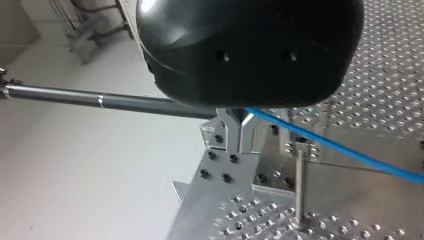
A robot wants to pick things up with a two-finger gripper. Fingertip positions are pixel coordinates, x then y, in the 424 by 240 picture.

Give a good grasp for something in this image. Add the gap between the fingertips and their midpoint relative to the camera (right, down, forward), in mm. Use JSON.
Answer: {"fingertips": [[275, 110], [338, 159]], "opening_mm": 69, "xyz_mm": [71, 5, 240]}

